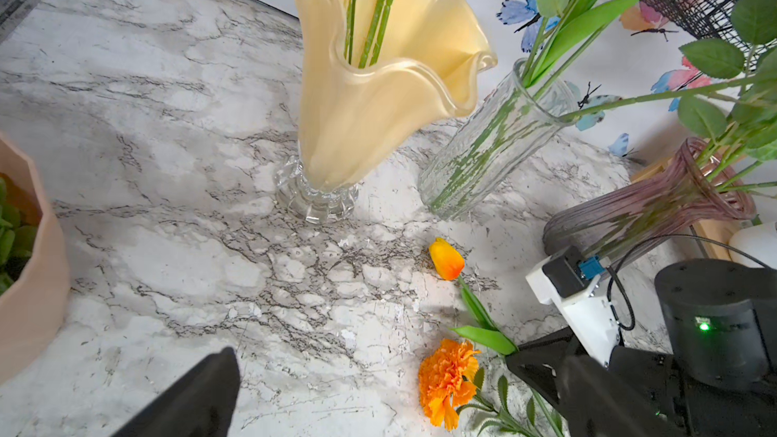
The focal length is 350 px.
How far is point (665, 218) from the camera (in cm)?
37.9
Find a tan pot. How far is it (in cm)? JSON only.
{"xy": [10, 333], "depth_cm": 17.9}
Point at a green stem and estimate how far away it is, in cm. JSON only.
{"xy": [368, 42], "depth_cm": 25.7}
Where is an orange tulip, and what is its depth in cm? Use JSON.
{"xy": [447, 259], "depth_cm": 39.2}
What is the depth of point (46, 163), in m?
0.289
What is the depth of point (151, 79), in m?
0.366
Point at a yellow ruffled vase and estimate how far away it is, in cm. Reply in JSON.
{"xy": [364, 107], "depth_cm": 21.4}
